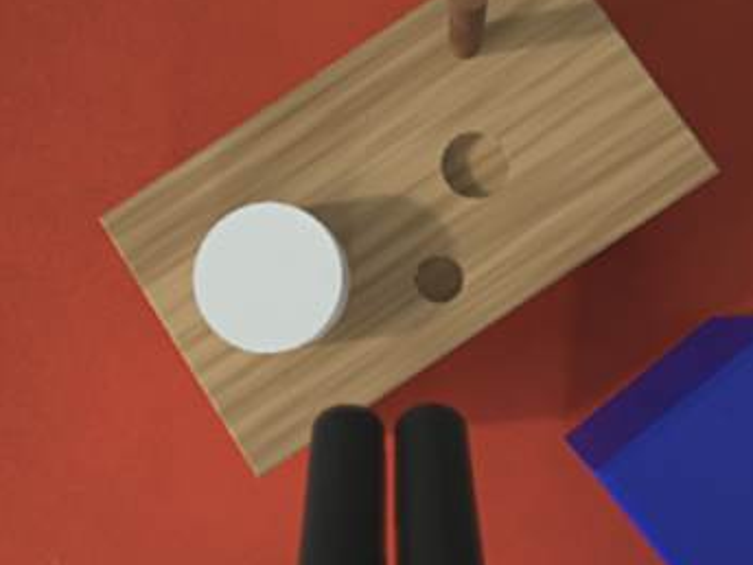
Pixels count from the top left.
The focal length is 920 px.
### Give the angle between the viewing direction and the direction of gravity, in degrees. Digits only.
5

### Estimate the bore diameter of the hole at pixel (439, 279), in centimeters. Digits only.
0.8

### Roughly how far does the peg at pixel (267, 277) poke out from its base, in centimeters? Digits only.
1.2

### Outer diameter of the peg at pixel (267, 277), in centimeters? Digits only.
2.3

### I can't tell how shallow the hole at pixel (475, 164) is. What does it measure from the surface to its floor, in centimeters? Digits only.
0.3

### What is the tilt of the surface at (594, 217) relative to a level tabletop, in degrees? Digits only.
0

